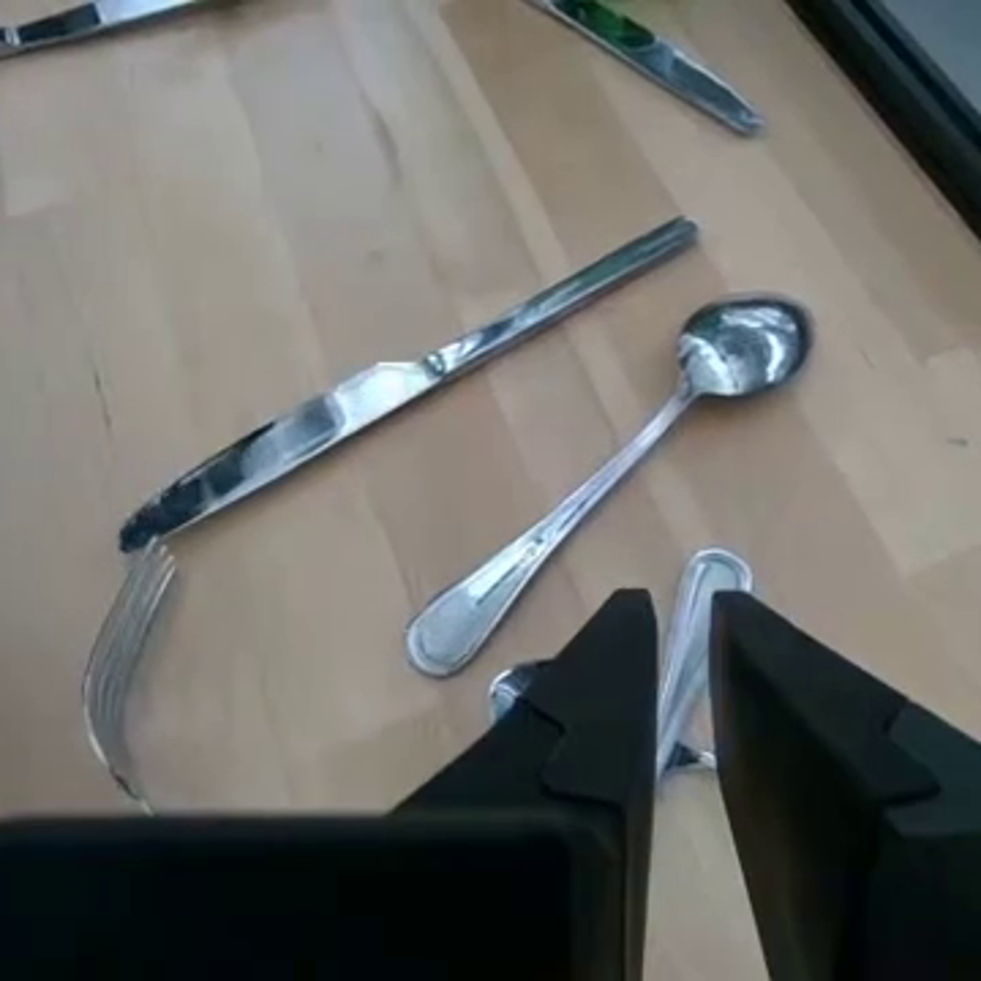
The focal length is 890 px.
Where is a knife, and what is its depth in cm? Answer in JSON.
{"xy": [391, 382], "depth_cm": 29.9}
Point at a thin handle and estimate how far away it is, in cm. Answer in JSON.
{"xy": [450, 630], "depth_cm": 26.1}
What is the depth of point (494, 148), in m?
0.353
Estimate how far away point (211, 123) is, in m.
0.358
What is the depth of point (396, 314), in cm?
31.5
